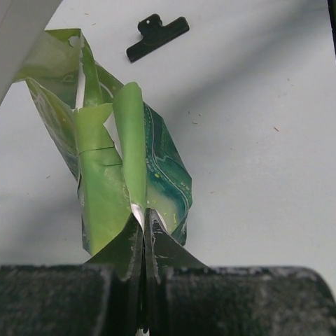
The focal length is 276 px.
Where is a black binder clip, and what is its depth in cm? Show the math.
Pixel: (157, 36)
Endpoints: (145, 19), (161, 46)
Span in the image = √((161 - 145)² + (46 - 19)²) = 31 px
Physical span ≈ 4.7 cm
Depth = focal length · physical span / span in the image = 276 · 4.7 / 31 = 41.8 cm
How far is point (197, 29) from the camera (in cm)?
40.0
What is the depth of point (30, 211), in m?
0.454
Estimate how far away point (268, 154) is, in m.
0.352
